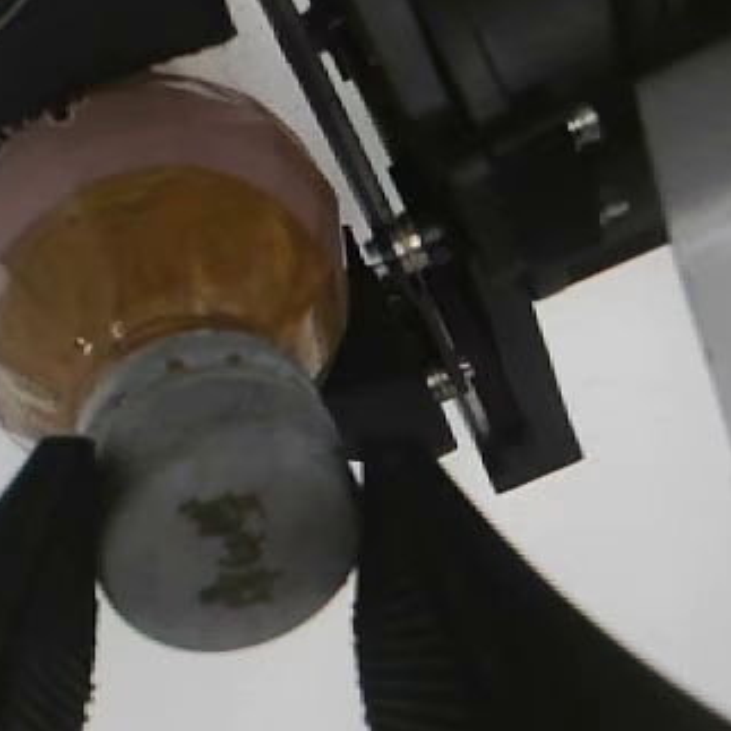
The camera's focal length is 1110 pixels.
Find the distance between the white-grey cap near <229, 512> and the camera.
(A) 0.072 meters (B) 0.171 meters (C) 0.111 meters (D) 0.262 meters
(C)
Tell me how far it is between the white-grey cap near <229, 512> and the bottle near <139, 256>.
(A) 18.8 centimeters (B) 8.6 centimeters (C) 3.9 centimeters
(C)
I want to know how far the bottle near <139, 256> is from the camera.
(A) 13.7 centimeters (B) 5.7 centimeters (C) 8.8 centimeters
(A)
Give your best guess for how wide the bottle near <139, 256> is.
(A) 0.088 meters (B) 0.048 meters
(B)
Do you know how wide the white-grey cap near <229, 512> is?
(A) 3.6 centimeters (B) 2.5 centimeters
(B)
